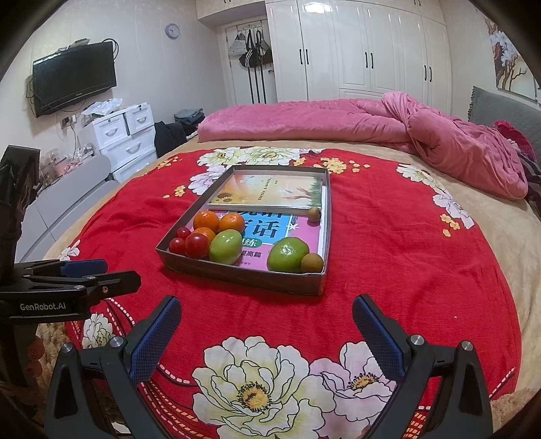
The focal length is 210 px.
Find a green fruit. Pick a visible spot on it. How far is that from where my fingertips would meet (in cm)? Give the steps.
Where the fingertips would meet: pixel (269, 293), depth ≈ 12.9 cm
Green fruit: pixel (288, 252), depth ≈ 22.9 cm
Forward = object depth − fingertip depth = 22.9 − 12.9 = 10.0 cm
Right of the fingertips ≈ 2.1 cm
Down from the fingertips ≈ -1.9 cm
Distance = √(forward² + right² + down²) = √(10.0² + 2.1² + (-1.9)²) = 10.4 cm
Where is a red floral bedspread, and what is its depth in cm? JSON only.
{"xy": [252, 363], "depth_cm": 17.1}
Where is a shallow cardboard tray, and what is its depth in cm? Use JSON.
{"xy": [308, 284], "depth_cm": 21.5}
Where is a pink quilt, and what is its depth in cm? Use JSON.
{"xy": [291, 119], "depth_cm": 73.8}
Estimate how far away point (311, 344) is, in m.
0.18
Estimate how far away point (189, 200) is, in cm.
40.5
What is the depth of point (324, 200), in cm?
35.9
